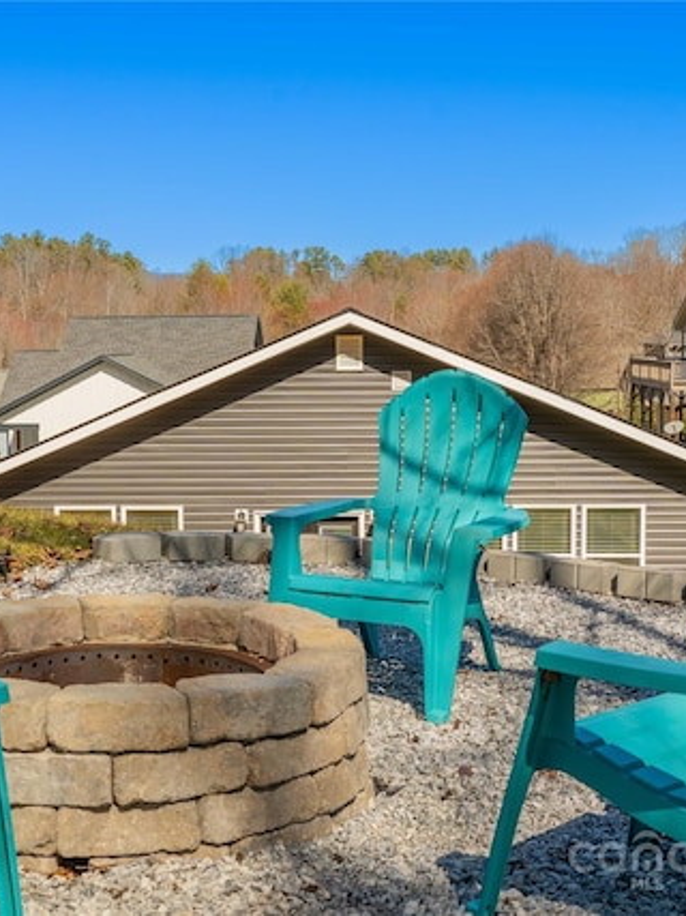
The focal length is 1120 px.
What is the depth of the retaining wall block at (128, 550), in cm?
653.5
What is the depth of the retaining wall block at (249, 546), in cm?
653.1
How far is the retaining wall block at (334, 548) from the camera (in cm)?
667.6
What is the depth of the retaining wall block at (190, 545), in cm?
652.7
